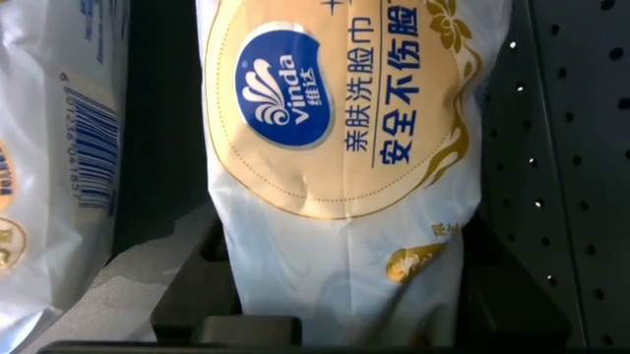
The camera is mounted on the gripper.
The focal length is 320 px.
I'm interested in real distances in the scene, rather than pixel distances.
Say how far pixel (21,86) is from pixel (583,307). 0.272 m.
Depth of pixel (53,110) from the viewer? 0.068 m.
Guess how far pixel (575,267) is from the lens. 0.194 m.
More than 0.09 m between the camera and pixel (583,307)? Yep.
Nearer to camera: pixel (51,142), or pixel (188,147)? Pixel (51,142).
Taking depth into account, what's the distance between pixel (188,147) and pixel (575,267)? 0.236 m.
